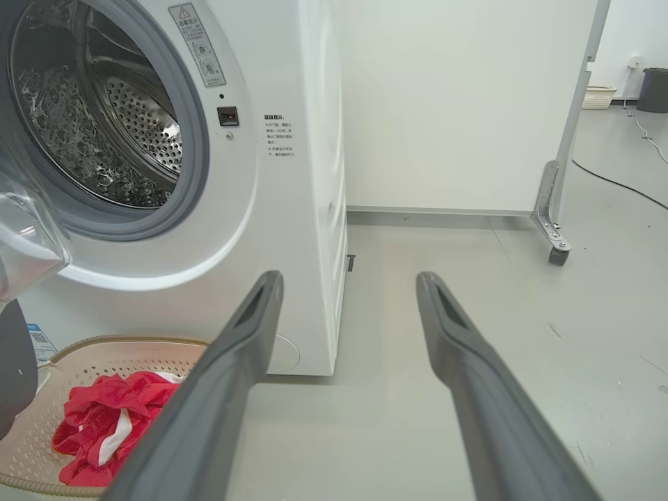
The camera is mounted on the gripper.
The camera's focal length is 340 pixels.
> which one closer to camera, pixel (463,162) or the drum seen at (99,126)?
the drum seen at (99,126)
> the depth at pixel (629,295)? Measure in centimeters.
77.8cm
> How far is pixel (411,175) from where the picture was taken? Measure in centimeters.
99.1cm
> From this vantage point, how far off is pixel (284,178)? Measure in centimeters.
40.2cm
